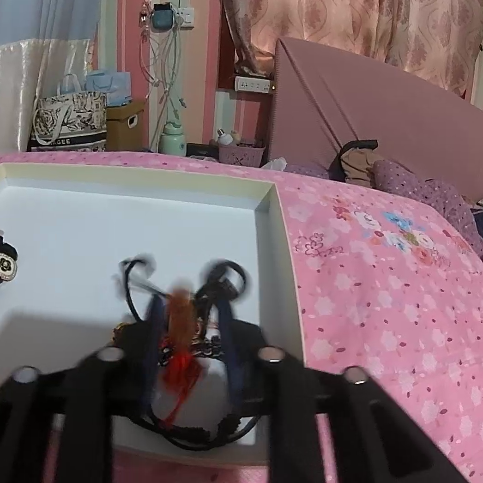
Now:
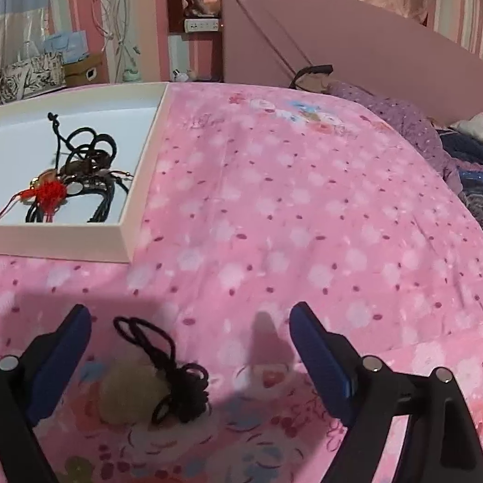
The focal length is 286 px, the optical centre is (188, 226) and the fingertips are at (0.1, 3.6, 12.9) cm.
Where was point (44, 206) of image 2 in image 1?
[171, 383]
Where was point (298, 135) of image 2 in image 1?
[413, 273]
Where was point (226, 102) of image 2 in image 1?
[334, 216]
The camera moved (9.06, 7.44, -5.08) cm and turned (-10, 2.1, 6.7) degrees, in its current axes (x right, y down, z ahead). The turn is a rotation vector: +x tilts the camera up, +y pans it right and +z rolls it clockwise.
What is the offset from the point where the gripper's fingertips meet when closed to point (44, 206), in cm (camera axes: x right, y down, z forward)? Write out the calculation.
Match in image 1: (171, 383)
Lens distortion: too large to triangulate
Estimated depth ≈ 18.5 cm
Right of the camera ≈ -10.3 cm
Down from the camera ≈ -1.4 cm
From the fingertips = (right, down, depth) - fingertips = (-10.3, -1.4, 18.5) - (0.1, 3.6, 12.9) = (-10.4, -5.0, 5.6) cm
Between the fingers? no
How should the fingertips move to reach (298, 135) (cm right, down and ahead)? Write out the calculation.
Match in image 1: (413, 273)
Lens distortion: too large to triangulate
Estimated depth ≈ 26.2 cm
Right of the camera ≈ 11.0 cm
Down from the camera ≈ -9.2 cm
From the fingertips = (right, down, depth) - fingertips = (11.0, -9.2, 26.2) - (0.1, 3.6, 12.9) = (10.9, -12.8, 13.3) cm
Between the fingers? no
